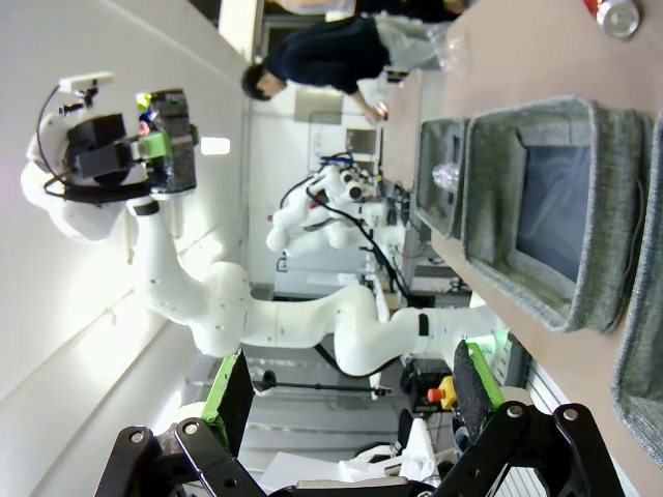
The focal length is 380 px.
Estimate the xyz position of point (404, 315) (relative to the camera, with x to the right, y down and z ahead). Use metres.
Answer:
(0.175, 0.137, 0.876)

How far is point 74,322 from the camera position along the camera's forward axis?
1.787 metres

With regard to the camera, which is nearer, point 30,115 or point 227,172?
point 30,115

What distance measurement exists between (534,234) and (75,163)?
0.596 meters

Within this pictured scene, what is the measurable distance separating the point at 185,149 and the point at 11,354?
174.3 cm

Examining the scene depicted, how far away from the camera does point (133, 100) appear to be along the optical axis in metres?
2.286

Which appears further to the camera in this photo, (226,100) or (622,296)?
(226,100)

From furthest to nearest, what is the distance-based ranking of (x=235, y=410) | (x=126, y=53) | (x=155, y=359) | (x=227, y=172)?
1. (x=227, y=172)
2. (x=155, y=359)
3. (x=126, y=53)
4. (x=235, y=410)

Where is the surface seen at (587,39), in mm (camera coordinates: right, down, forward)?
(306, -258, 319)

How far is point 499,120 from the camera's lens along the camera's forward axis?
0.467m

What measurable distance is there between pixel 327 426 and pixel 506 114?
12.131 feet

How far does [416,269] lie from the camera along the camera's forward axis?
2.096 metres

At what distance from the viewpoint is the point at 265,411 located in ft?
12.319

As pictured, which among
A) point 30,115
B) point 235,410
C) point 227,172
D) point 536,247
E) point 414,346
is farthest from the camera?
point 227,172

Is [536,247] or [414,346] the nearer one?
[536,247]

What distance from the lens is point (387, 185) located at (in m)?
2.336

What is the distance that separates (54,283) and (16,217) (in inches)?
17.18

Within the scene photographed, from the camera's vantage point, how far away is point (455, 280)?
219.8cm

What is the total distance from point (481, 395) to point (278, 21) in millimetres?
6256

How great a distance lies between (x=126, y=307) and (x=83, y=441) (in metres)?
0.987

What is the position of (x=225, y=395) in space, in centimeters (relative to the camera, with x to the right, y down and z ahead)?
(-3.3, 4.4, 11.2)

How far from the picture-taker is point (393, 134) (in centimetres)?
227.9

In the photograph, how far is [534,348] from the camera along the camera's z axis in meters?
0.459
